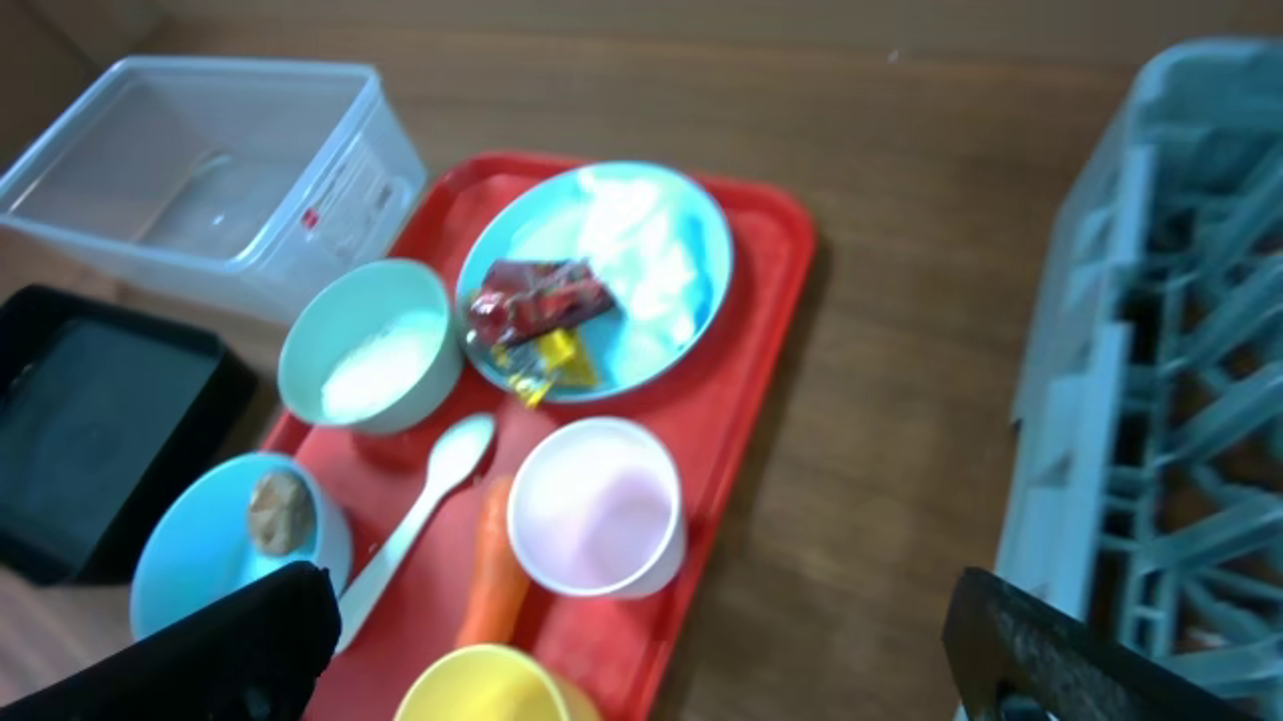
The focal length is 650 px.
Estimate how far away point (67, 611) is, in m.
0.424
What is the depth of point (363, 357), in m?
0.447
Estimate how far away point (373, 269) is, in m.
0.433
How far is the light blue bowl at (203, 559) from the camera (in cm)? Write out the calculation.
True span ~ 11.5 cm
Edges: (140, 558), (342, 512)
Apparent span = sqrt((342 - 140)**2 + (558 - 512)**2) = 207 px
Depth = focal length * true span / apparent span = 650 * 11.5 / 207 = 36.1 cm
